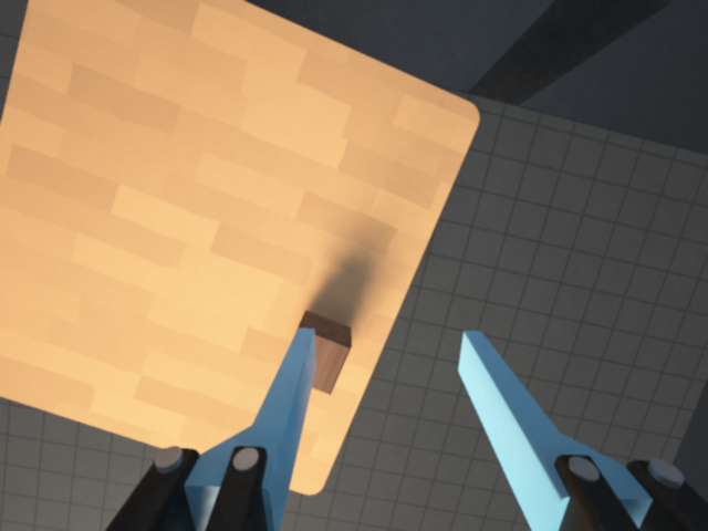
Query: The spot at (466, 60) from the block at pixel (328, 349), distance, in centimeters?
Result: 97.7
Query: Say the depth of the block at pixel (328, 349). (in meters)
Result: 0.162
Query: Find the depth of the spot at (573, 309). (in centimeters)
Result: 19.5
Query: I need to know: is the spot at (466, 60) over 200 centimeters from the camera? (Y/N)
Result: N
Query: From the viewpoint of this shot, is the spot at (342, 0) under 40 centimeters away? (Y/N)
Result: N
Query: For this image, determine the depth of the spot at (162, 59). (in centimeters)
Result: 16.7
